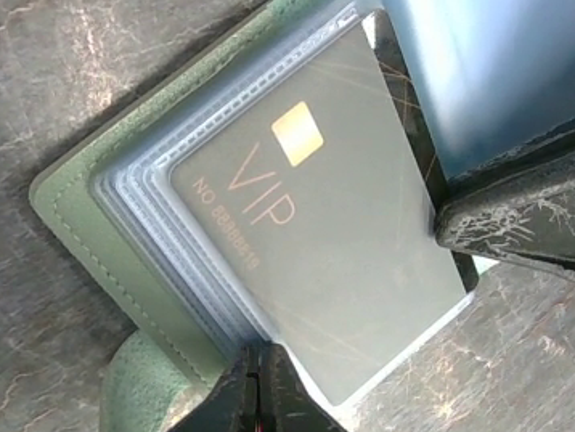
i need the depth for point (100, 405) 13.7 cm or so.
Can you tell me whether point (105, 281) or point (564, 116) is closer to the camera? Point (105, 281) is nearer.
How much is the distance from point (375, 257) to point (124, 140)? Approximately 6.6 cm.
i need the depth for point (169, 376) Point (169, 376) sits about 14.0 cm away.
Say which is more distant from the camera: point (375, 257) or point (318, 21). Point (375, 257) is deeper.
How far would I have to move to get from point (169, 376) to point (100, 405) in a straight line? Around 1.7 cm.
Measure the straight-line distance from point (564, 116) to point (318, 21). That's roughly 8.4 cm.
